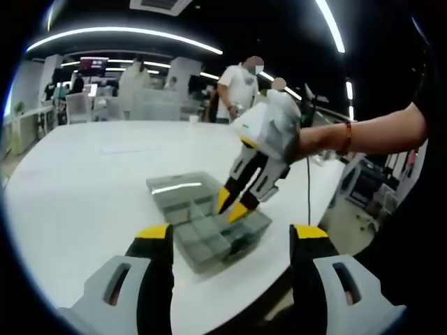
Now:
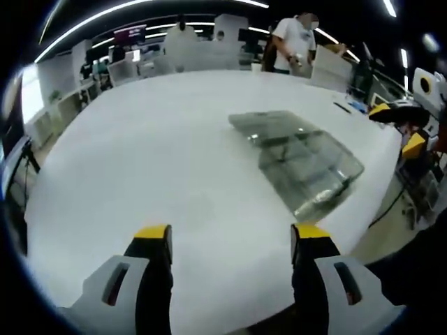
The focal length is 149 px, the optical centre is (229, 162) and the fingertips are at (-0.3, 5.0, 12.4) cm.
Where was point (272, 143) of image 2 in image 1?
[174, 208]
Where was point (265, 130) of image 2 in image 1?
[174, 194]
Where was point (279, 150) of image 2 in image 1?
[184, 213]
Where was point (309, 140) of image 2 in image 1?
[213, 202]
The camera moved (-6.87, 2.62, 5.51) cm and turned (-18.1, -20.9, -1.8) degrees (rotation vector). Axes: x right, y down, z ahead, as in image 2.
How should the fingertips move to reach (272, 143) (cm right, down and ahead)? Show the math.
Match in image 1: (174, 208)
Lens distortion: too large to triangulate
Estimated depth: about 21.6 cm
Right of the camera: about 6.3 cm
Down from the camera: about -2.9 cm
Offset = (right, down, depth) - fingertips = (6.3, -2.9, 21.6) - (-0.3, 5.0, 12.4) = (6.6, -7.9, 9.2) cm
Between the fingers? no
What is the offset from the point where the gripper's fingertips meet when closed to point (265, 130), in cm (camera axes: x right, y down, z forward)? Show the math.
Match in image 1: (174, 194)
Lens distortion: too large to triangulate
Estimated depth: about 27.7 cm
Right of the camera: about 7.0 cm
Down from the camera: about -6.2 cm
Offset = (right, down, depth) - fingertips = (7.0, -6.2, 27.7) - (-0.3, 5.0, 12.4) = (7.3, -11.2, 15.3) cm
Between the fingers? no
